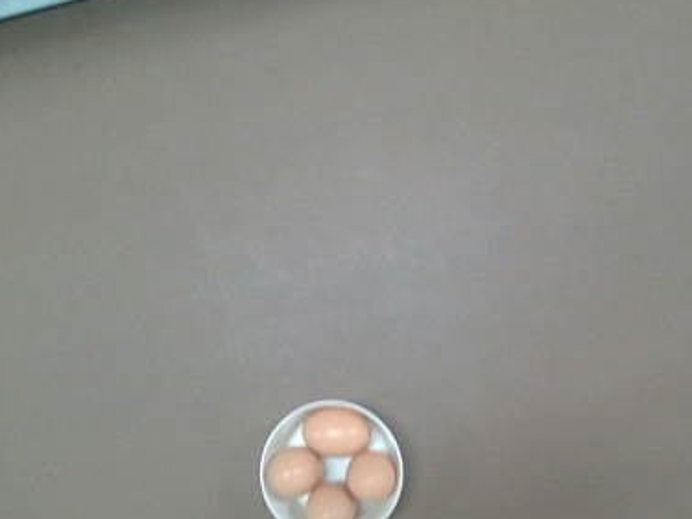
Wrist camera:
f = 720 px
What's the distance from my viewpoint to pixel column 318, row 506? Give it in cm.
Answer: 58.1 centimeters.
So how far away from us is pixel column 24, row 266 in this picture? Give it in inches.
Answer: 26.5 inches.
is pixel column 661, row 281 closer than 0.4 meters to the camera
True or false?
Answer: False.
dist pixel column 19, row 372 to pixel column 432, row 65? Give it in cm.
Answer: 46.4 centimeters.
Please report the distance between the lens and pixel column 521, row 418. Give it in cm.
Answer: 62.0 centimeters.
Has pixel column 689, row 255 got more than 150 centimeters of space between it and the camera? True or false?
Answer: False.
